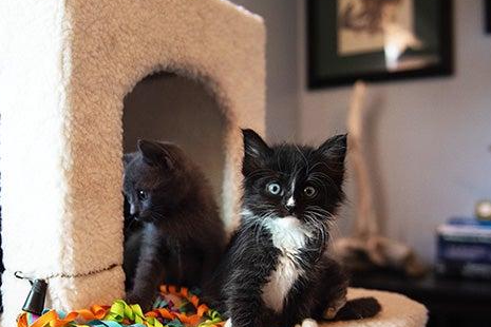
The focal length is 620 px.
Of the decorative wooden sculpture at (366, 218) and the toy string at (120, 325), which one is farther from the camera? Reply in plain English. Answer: The decorative wooden sculpture, it's more distant.
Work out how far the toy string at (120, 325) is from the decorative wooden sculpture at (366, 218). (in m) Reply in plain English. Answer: Best guess: 1.08 m.
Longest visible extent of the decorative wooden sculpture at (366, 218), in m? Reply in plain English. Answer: Around 0.44 m long.
